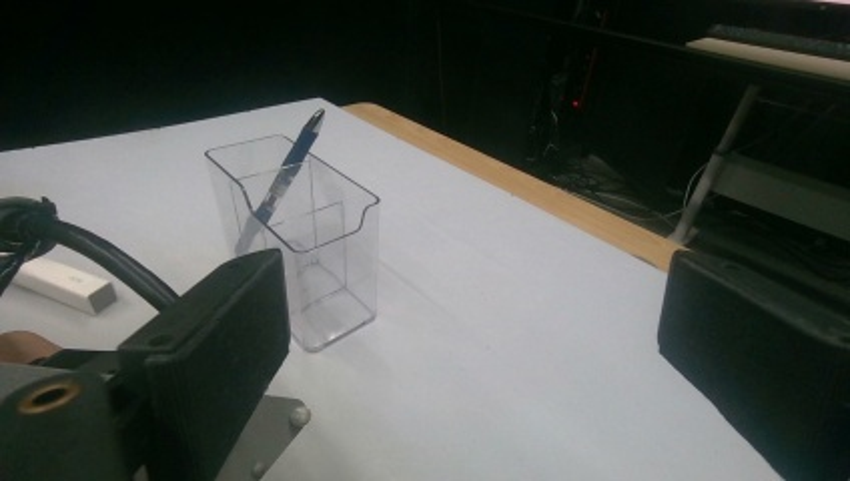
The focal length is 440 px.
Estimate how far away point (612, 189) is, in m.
2.102
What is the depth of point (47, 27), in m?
0.727
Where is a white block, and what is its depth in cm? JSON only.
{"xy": [65, 281], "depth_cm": 30.1}
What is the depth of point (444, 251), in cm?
40.4
